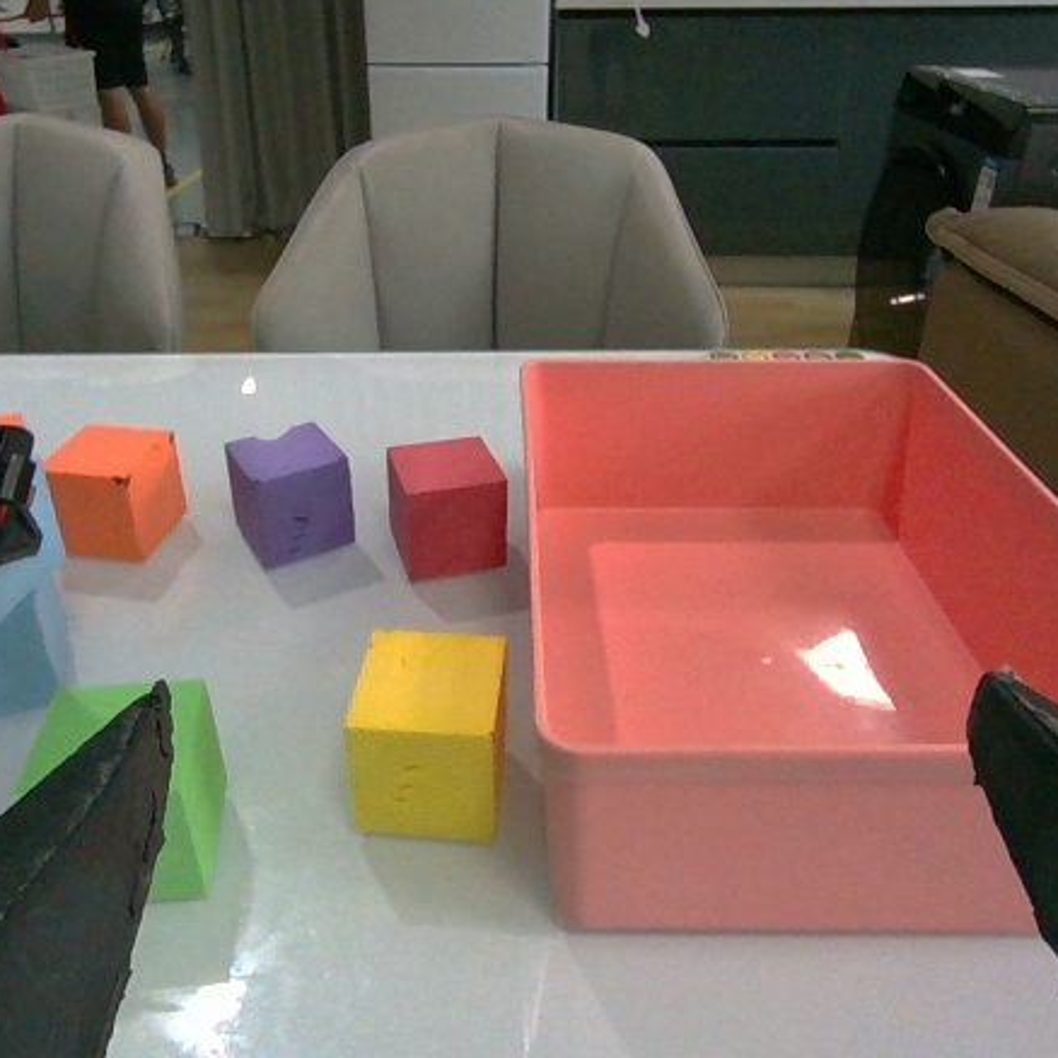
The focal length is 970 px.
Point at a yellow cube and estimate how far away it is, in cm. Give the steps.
Position in the image: (428, 708)
Endpoints: (420, 835), (430, 635)
Size in pixels = sqrt((430 - 420)^2 + (835 - 635)^2) = 200 px
Physical size ≈ 8.3 cm
Distance from the camera = focal length * physical size / size in pixels = 970 * 8.3 / 200 = 40.3 cm
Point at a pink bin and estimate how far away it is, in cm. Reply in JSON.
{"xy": [793, 556], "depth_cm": 58.0}
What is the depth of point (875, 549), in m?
0.583
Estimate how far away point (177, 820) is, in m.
0.357
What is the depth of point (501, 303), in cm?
106.9
